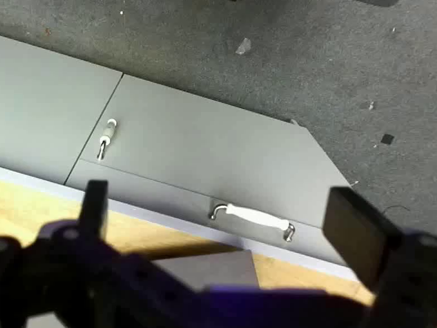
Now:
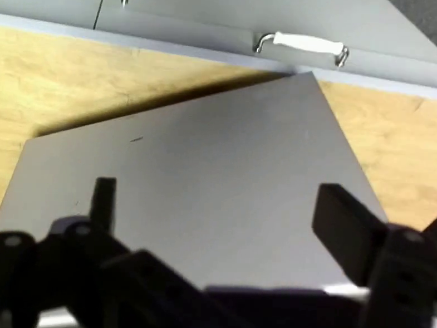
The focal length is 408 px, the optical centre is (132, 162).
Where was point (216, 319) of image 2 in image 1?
on the gripper
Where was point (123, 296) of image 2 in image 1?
on the gripper
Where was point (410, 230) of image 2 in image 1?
on the gripper
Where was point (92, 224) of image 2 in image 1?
on the gripper
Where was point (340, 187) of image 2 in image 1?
on the gripper
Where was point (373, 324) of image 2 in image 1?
on the gripper
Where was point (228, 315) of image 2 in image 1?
on the gripper
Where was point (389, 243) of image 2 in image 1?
on the gripper
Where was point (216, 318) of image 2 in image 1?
on the gripper
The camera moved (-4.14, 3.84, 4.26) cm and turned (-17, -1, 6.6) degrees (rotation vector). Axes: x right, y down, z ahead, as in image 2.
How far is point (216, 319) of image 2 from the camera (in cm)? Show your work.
Match in image 1: it moves with the camera, so can't triangulate
Depth by eye ≈ 8.0 cm
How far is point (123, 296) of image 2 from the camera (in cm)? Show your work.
Match in image 1: it moves with the camera, so can't triangulate
Depth by eye ≈ 9.0 cm
